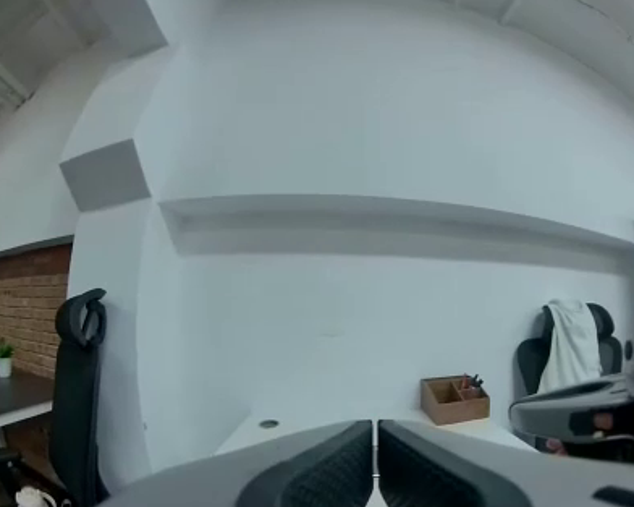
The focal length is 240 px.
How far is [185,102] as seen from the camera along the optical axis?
37.31 inches

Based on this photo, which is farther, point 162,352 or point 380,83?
point 380,83

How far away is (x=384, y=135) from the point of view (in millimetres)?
835

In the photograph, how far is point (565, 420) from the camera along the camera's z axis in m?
0.088

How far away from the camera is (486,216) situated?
0.799 m

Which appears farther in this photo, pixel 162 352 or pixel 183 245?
pixel 183 245

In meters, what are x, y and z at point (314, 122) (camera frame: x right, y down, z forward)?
(-0.021, -0.477, 0.867)

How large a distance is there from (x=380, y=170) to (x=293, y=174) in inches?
11.34

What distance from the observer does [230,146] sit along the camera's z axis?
0.868 meters

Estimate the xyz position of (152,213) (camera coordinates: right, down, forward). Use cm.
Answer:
(-57.7, -15.4, 82.1)

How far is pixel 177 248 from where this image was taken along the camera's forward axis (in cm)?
94.5

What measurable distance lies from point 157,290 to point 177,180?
0.387 meters

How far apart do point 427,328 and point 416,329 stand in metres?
0.046

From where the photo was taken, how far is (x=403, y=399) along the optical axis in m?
0.748

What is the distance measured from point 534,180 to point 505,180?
165 mm

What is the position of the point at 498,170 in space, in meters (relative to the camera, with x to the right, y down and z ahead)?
(0.678, -0.350, 0.774)

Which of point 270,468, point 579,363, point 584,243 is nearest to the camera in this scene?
point 270,468

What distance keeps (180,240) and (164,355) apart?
0.439 m

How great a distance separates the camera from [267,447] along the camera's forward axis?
2.78 inches

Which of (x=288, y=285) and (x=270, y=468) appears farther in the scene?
(x=288, y=285)

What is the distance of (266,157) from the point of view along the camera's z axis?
2.762 ft

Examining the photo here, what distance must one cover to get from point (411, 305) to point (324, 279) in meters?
0.338

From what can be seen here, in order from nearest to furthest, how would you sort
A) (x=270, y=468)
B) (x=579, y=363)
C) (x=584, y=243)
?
(x=270, y=468) < (x=579, y=363) < (x=584, y=243)
